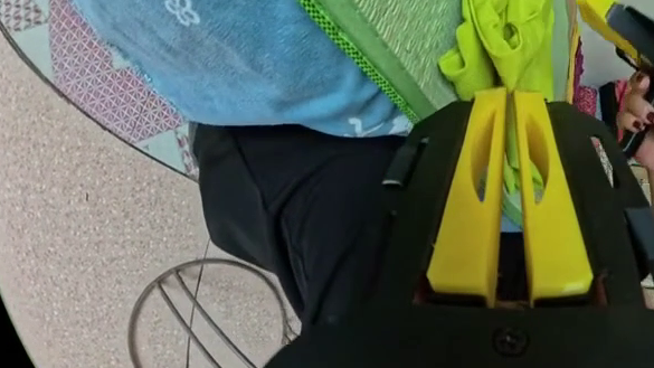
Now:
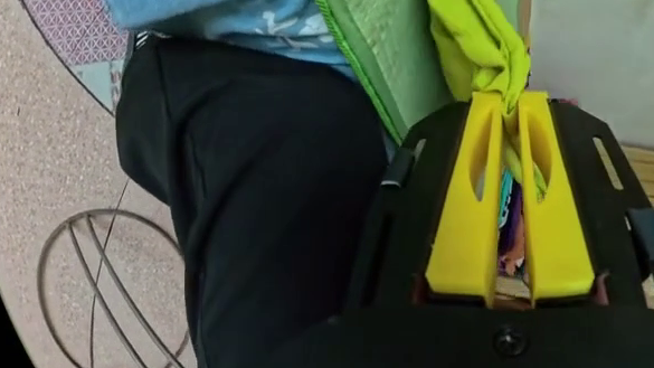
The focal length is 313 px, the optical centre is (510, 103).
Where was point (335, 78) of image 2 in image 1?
hidden
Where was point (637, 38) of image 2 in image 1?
out of view
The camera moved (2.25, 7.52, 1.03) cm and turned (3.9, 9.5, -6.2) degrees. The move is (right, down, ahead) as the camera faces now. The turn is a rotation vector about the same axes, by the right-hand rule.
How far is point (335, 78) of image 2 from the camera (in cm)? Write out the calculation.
In image 1: hidden, so can't triangulate
Estimated depth ≈ 23.4 cm
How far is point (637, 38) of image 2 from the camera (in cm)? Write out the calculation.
In image 1: out of view, so can't triangulate
Estimated depth ≈ 151.8 cm
